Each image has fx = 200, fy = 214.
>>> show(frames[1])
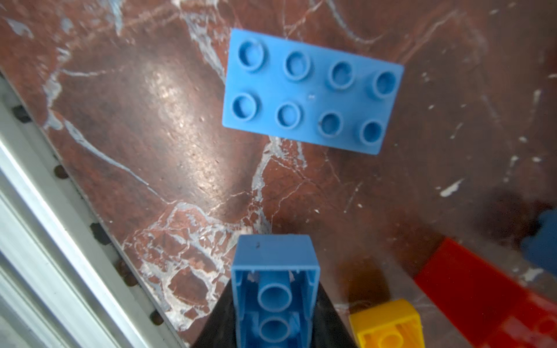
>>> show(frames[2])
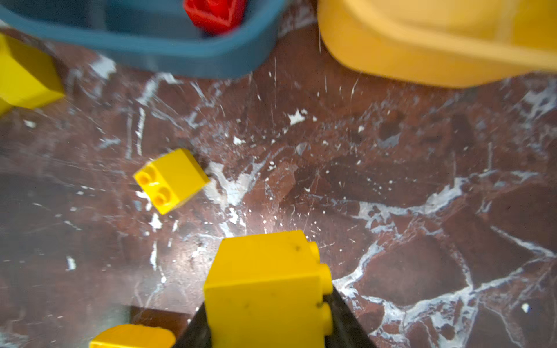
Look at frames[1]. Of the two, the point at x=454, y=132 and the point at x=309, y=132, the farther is the point at x=454, y=132.
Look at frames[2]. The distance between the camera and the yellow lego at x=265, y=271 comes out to 7 centimeters.
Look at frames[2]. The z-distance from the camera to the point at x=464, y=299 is 17 centimeters.
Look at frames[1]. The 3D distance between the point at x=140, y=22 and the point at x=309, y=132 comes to 8 centimeters.
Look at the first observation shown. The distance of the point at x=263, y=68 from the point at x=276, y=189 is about 5 centimeters.
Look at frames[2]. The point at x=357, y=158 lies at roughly 16 centimeters from the camera.
